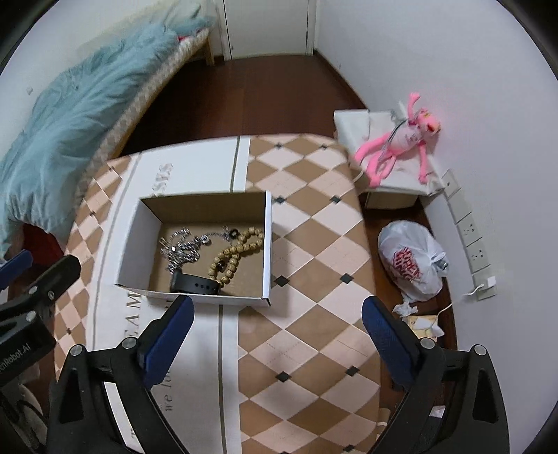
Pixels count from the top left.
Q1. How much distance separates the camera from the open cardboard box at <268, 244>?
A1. 21.1 cm.

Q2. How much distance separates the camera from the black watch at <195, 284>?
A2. 21.4 cm.

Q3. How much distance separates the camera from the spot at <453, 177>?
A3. 52.9 cm.

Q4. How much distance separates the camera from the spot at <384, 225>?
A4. 77.8 cm.

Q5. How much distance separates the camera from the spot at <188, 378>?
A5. 21.4 cm.

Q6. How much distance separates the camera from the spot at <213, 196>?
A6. 24.6 cm.

